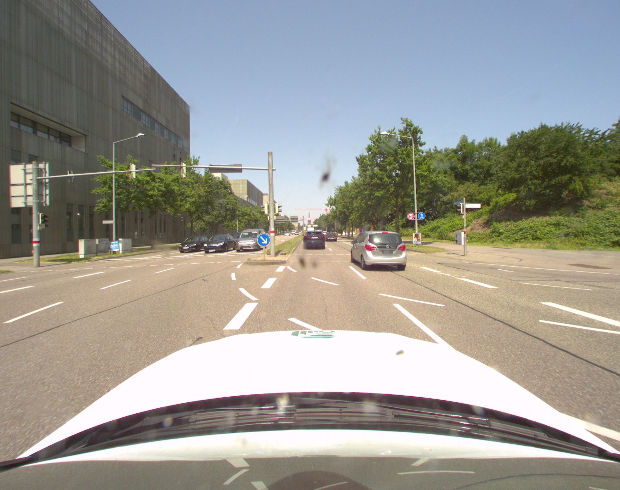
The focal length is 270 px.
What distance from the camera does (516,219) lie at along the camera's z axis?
25.5 meters

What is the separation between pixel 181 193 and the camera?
2955 cm

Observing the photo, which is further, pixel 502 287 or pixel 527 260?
pixel 527 260

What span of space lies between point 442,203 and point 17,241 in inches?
1845

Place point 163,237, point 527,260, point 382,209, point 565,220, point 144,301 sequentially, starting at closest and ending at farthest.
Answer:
point 144,301
point 527,260
point 565,220
point 382,209
point 163,237

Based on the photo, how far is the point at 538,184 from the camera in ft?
75.3

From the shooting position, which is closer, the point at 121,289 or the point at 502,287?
the point at 502,287

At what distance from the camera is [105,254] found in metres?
21.6

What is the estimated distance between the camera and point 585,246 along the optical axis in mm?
17707

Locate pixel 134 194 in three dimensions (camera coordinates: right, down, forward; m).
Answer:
(-16.40, -4.66, 24.76)

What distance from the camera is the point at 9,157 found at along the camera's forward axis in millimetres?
20594

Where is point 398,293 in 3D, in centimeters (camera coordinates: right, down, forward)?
(215, 115, 661)

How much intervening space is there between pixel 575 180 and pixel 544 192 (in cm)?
210

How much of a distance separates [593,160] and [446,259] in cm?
1697

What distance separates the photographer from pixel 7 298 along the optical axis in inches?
287

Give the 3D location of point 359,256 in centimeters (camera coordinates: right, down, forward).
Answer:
(213, 46, 1171)

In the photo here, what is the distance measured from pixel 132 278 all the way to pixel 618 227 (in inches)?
1171

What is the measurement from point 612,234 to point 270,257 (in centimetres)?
2323

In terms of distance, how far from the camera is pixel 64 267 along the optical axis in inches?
614

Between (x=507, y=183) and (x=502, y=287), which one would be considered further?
(x=507, y=183)

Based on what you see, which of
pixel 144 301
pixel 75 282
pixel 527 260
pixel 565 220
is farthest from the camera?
pixel 565 220

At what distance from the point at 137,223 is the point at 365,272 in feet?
121

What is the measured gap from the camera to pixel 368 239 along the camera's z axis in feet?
34.1
